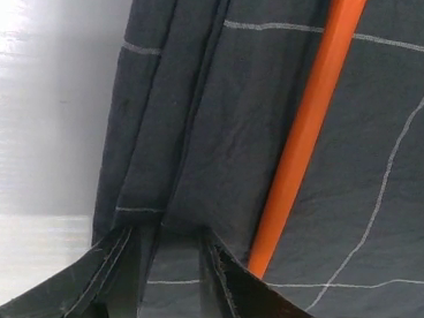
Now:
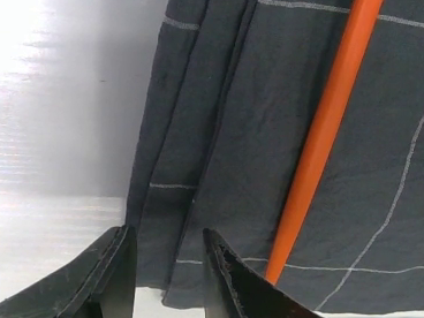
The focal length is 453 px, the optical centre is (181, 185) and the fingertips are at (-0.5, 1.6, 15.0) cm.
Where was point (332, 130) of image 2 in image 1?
[306, 152]
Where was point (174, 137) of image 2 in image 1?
[139, 163]
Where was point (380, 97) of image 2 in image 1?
[356, 117]
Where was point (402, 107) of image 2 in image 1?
[379, 127]
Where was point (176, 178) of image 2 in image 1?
[143, 201]
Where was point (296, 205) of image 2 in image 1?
[271, 225]
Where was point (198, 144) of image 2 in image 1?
[165, 169]
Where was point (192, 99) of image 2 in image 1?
[157, 125]
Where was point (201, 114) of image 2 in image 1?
[166, 140]
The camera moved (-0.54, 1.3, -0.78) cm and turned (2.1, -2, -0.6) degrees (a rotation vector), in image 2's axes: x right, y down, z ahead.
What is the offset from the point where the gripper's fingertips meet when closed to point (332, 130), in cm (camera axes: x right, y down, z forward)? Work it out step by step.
Match in image 1: (306, 152)
Lens distortion: small
Without the rotation = (306, 152) rotated by (-2.1, 2, 0.6) degrees = (323, 170)
Parallax in y = 170 - 130 = 40 px
Pixels from centre = 170 - 185 = -15 px
Depth = (focal length · move down - pixels from centre · move ahead) / parallax = (453 · 1.3 - (-15) · (-0.78)) / 40 = (588.9 - 11.7) / 40 = 577.2 / 40 = 14.4 cm
Right of the camera = (x - centre x) · depth / focal length = (332 - 181) · 14.4 / 453 = 4.8 cm
Down from the camera = (y - centre y) · depth / focal length = (130 - 185) · 14.4 / 453 = -1.7 cm
Offset = (right, down, depth) - fingertips = (4.8, -1.7, 14.4) - (-0.5, 1.6, 15.0) = (5.3, -3.3, -0.6) cm
Would the fingertips close on that exact spot? no
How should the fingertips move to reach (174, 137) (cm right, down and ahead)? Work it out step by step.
Match in image 1: (139, 163)
Lens distortion: small
Without the rotation = (139, 163) rotated by (-2.1, 2, 0.6) degrees = (155, 179)
Parallax in y = 179 - 137 = 42 px
Pixels from centre = 179 - 185 = -6 px
Depth = (focal length · move down - pixels from centre · move ahead) / parallax = (453 · 1.3 - (-6) · (-0.78)) / 42 = (588.9 - 4.68) / 42 = 584.22 / 42 = 13.9 cm
Right of the camera = (x - centre x) · depth / focal length = (174 - 181) · 13.9 / 453 = -0.2 cm
Down from the camera = (y - centre y) · depth / focal length = (137 - 185) · 13.9 / 453 = -1.5 cm
Offset = (right, down, depth) - fingertips = (-0.2, -1.5, 13.9) - (-0.5, 1.6, 15.0) = (0.3, -3.1, -1.1) cm
Would the fingertips close on that exact spot? no
